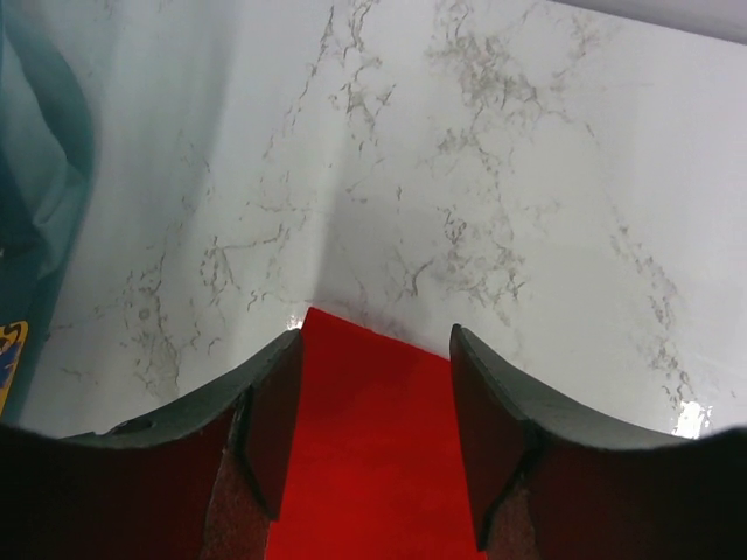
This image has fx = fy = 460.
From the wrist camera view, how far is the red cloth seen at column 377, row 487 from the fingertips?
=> 6.1 centimeters
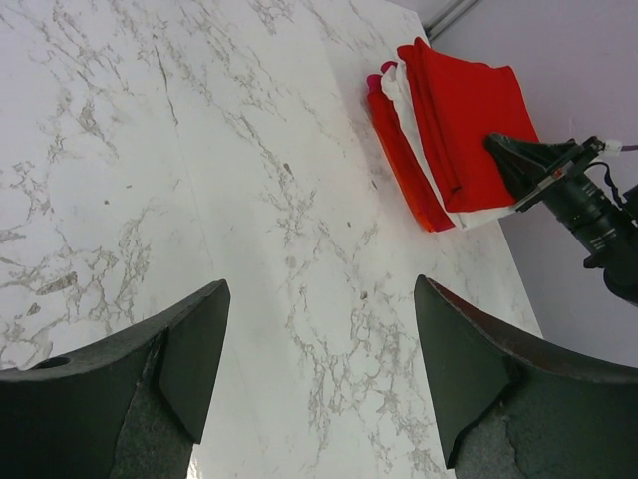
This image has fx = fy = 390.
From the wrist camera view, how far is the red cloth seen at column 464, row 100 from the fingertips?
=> 42.3 centimeters
